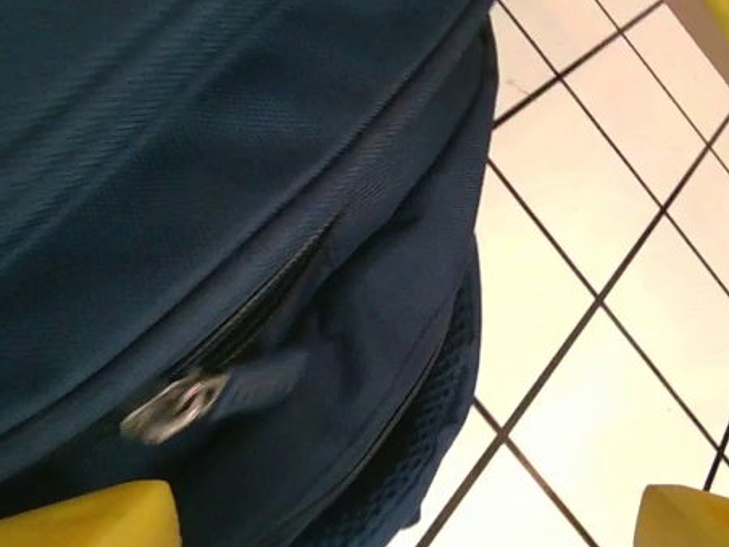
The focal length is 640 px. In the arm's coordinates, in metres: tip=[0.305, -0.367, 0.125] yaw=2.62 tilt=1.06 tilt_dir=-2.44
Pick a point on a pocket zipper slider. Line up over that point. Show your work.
Pocket zipper slider: at (187, 397)
Going straight down, the gripper lands at: (280, 544)
Gap right in the image ≈ -0.031 m
Gap up in the image ≈ 0.017 m
Image right, in the arm's axes = (cos(yaw), sin(yaw)) = (cos(2.62), sin(2.62)) = (-0.867, 0.498)
Image up, in the arm's axes = (-sin(yaw), cos(yaw)) = (-0.498, -0.867)
Move = gap right * image right + gap up * image up = -0.031 * (-0.867, 0.498) + 0.017 * (-0.498, -0.867) = (0.018, -0.030) m
New position = tip + move = (0.305, -0.367) + (0.018, -0.030) = (0.323, -0.397) m
Length of the move = sqrt(0.018^2 + (-0.030)^2) = 0.035 m
Lined up already (within 0.02 m)? 0.035 >= 0.02, so no
